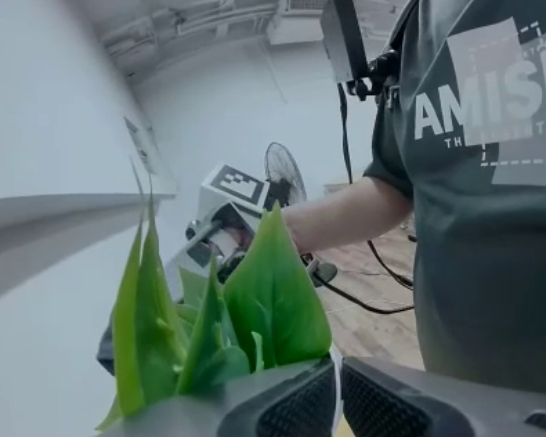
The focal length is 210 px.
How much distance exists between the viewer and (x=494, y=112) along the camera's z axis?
7.6 cm

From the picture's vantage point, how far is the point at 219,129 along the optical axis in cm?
260.3

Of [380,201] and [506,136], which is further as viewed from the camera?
[380,201]

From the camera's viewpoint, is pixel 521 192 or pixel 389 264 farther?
pixel 389 264

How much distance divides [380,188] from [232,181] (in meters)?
0.191

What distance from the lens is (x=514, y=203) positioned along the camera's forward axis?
0.224 feet

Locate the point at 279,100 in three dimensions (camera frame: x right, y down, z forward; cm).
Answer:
(2.7, -157.1, 271.2)

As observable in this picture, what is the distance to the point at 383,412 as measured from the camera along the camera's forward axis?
0.051 meters

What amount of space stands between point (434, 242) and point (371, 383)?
0.132 metres

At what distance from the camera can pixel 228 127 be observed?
2.622 m

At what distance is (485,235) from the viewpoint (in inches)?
3.51

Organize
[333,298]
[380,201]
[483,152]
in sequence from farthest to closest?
[333,298] > [380,201] > [483,152]

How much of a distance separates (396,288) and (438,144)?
1.712 metres

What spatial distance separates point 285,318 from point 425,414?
7.5 centimetres

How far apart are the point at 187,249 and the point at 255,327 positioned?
0.333 feet

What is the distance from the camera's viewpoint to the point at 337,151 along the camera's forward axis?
2.884 m

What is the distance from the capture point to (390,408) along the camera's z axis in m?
0.048

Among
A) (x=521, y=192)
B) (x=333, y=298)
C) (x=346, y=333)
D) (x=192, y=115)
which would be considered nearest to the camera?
(x=521, y=192)

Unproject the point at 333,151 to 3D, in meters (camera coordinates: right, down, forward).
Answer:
(0.821, -0.978, 2.875)

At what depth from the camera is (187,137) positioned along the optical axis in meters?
2.542

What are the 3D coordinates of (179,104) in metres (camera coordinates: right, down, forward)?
(-1.177, -1.376, 2.479)

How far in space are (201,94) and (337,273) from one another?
266.8 cm

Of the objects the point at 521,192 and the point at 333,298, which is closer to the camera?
the point at 521,192
